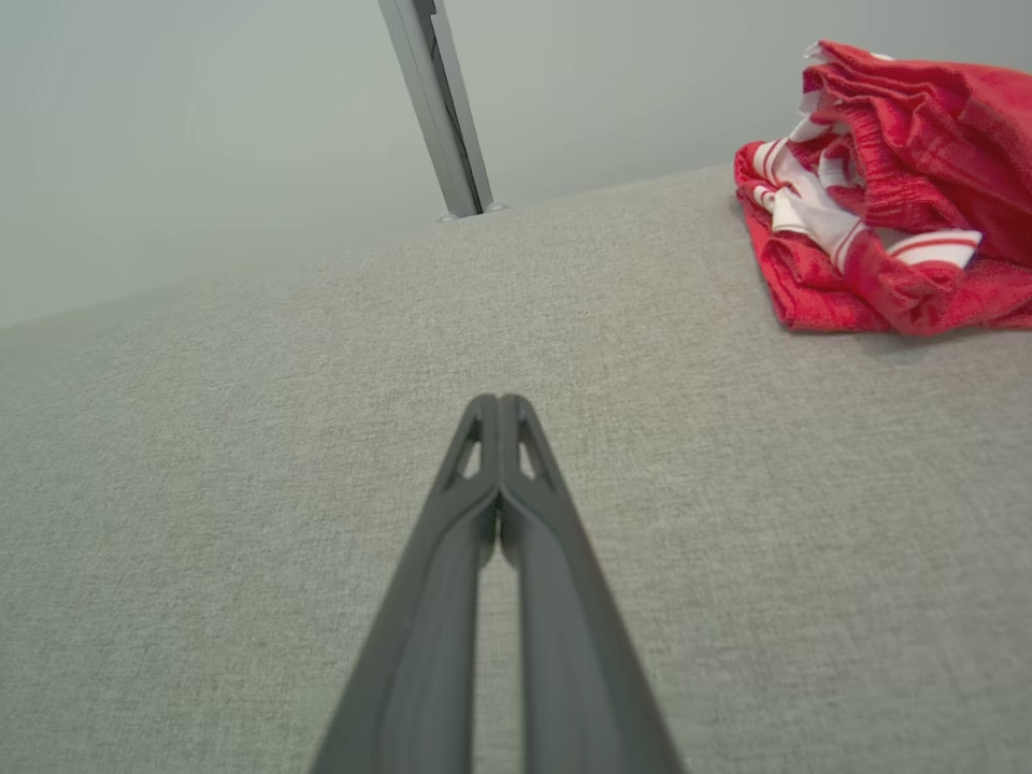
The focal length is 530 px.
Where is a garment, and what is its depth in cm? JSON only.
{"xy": [980, 203], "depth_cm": 19.5}
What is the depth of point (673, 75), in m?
0.597
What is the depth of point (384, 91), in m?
0.620
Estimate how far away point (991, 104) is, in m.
0.173
